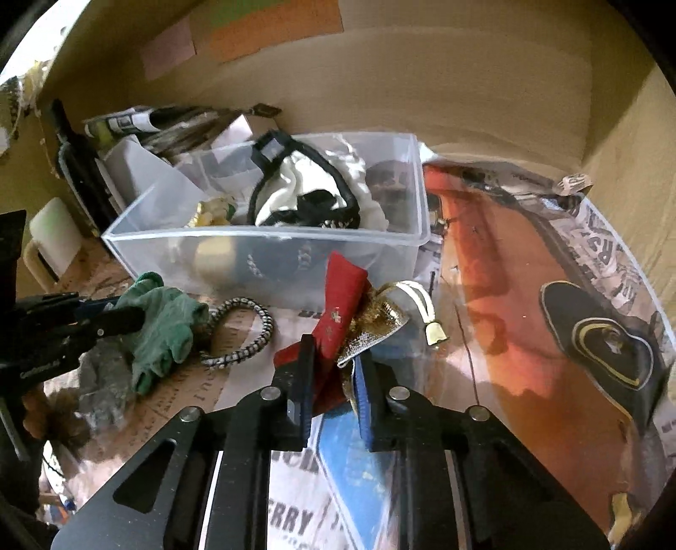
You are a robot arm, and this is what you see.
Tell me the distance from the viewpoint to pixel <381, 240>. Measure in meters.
0.11
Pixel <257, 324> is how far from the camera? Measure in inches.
7
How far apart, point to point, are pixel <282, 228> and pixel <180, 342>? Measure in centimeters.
9
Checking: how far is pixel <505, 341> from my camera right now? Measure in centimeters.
13
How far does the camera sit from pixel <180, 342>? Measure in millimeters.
137
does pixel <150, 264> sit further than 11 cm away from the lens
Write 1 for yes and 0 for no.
1
